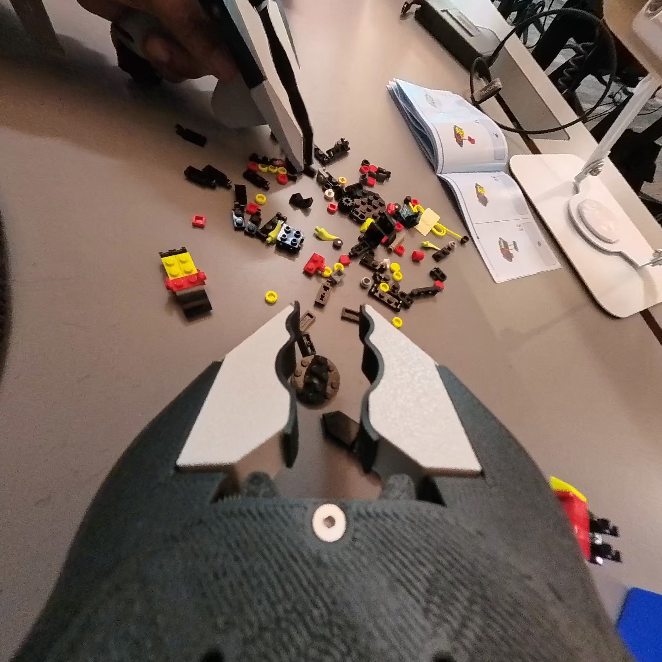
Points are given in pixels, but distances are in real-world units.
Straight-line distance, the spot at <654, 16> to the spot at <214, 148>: 34.1 cm.
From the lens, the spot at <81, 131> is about 19.5 cm away.
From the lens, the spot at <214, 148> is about 22.4 cm away.
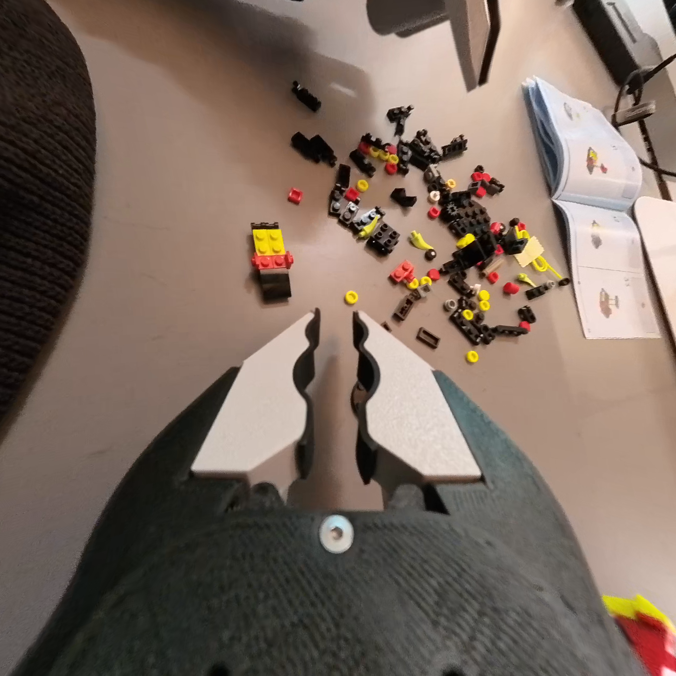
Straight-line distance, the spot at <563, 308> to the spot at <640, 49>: 37.7 cm.
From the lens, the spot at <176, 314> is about 14.9 cm away.
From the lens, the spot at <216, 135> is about 17.7 cm away.
